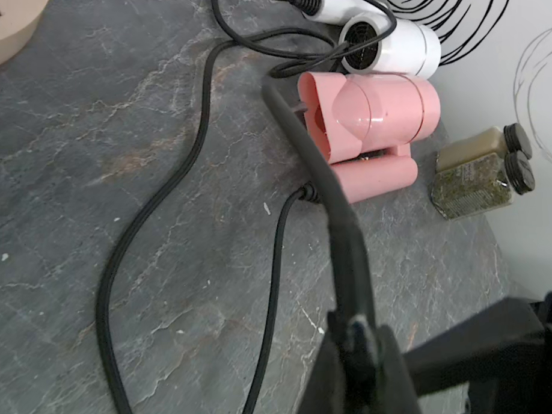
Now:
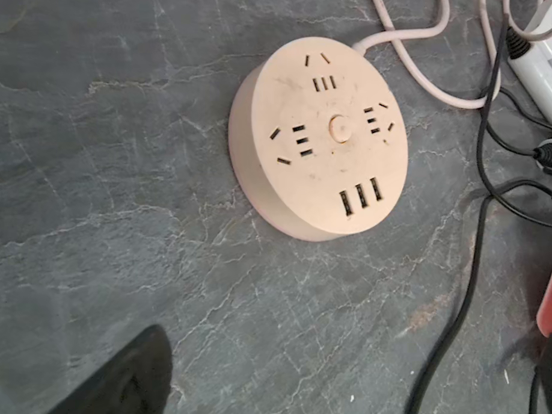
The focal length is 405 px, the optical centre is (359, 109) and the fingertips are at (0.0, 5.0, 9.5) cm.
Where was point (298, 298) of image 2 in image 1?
out of view
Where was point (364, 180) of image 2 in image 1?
out of view
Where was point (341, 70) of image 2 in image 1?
out of view
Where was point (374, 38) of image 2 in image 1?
out of view
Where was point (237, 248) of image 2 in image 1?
out of view
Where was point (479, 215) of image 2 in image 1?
[220, 60]
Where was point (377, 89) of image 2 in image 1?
out of view
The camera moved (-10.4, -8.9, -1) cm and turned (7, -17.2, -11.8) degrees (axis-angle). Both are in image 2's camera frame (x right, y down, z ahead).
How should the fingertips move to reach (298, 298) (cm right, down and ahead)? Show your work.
In image 1: out of view, so can't triangulate
Depth by eye ≈ 21.5 cm
Right of the camera ≈ -3.2 cm
Down from the camera ≈ 9.4 cm
Offset = (right, down, depth) - fingertips = (-3.2, 9.4, 21.5) - (0.0, 5.0, 9.5) = (-3.2, 4.4, 12.0) cm
Between the fingers? no
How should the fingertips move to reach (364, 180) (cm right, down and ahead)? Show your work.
In image 1: out of view, so can't triangulate
Depth by eye ≈ 23.0 cm
Right of the camera ≈ 0.3 cm
Down from the camera ≈ 3.8 cm
Offset = (right, down, depth) - fingertips = (0.3, 3.8, 23.0) - (0.0, 5.0, 9.5) = (0.3, -1.2, 13.5) cm
Between the fingers? no
